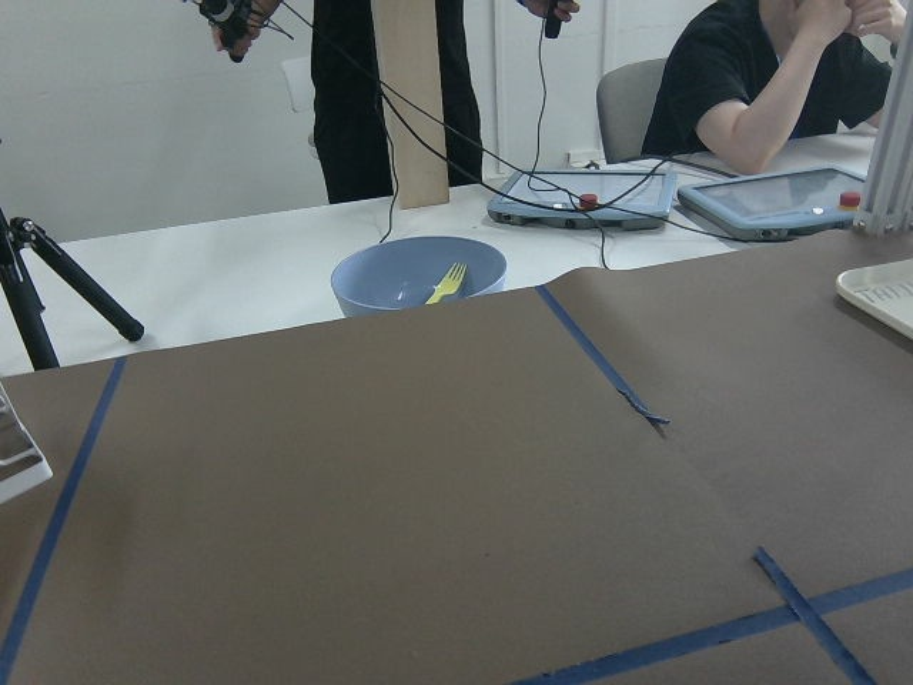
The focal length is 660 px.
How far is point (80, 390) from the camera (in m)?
0.558
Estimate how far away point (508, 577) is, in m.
0.362
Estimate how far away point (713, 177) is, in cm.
117.5
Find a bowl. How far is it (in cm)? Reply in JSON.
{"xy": [388, 277], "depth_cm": 79.4}
